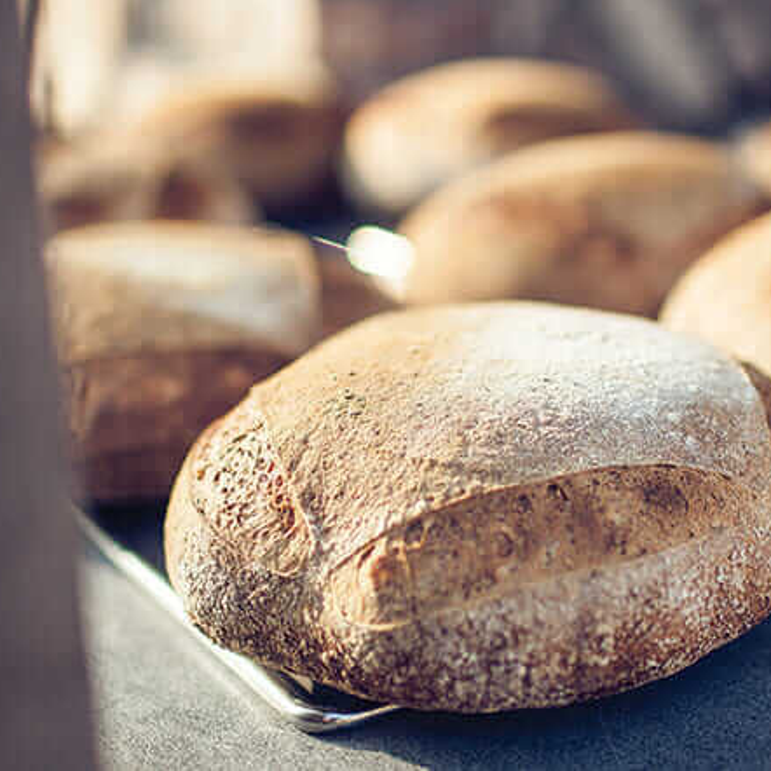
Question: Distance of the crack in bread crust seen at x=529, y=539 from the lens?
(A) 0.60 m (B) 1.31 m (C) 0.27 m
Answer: A

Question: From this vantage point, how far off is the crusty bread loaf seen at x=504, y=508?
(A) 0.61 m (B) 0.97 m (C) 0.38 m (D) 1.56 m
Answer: A

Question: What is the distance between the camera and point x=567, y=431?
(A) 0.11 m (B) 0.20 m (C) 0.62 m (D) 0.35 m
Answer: C

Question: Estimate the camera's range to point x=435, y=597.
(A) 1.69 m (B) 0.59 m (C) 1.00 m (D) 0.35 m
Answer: B

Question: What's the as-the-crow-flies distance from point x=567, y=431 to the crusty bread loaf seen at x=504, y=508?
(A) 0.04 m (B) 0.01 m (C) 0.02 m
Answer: A

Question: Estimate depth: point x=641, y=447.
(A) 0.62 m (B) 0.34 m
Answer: A

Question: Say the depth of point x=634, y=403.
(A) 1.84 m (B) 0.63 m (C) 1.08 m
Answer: B

